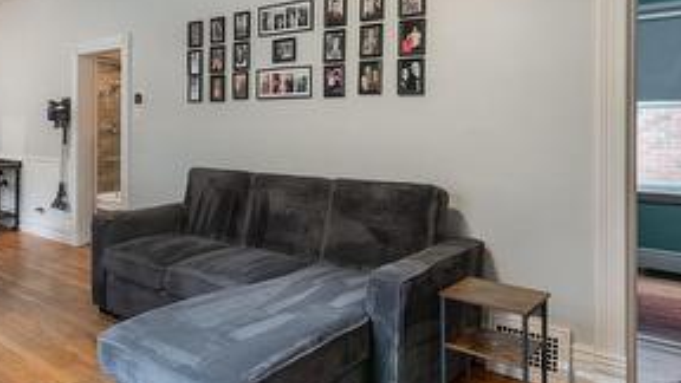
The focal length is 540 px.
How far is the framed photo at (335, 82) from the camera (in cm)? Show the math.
Opposite edges: (334, 64), (334, 97)
Actual span ~ 21.4 cm
Span in the image = 97 - 64 = 33 px
Distance = focal length * actual span / span in the image = 540 * 21.4 / 33 = 350.2 cm
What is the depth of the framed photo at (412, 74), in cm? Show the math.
Opposite edges: (410, 58), (410, 96)
Actual span ~ 21.5 cm
Span in the image = 96 - 58 = 38 px
Distance = focal length * actual span / span in the image = 540 * 21.5 / 38 = 305.5 cm
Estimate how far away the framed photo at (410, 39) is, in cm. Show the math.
Opposite edges: (412, 19), (412, 56)
Actual span ~ 21.2 cm
Span in the image = 56 - 19 = 37 px
Distance = focal length * actual span / span in the image = 540 * 21.2 / 37 = 309.4 cm
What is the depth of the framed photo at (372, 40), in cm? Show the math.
Opposite edges: (371, 24), (371, 58)
Actual span ~ 20.6 cm
Span in the image = 58 - 24 = 34 px
Distance = focal length * actual span / span in the image = 540 * 20.6 / 34 = 327.2 cm
